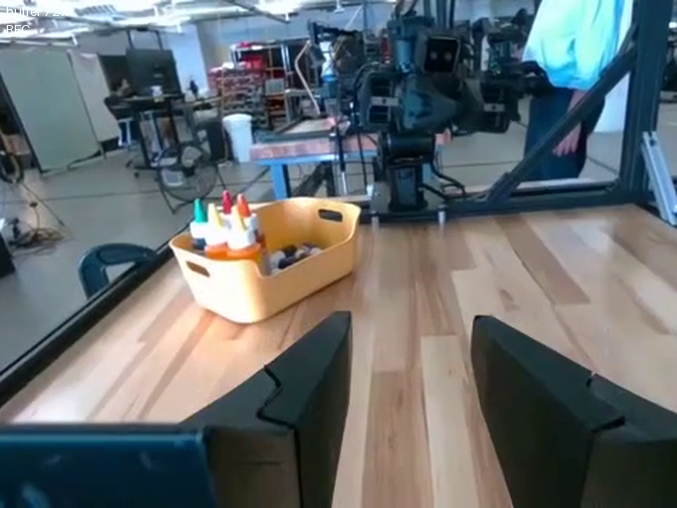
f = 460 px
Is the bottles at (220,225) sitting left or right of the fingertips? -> The answer is left.
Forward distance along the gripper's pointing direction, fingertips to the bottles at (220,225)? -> Still 14.2 in.
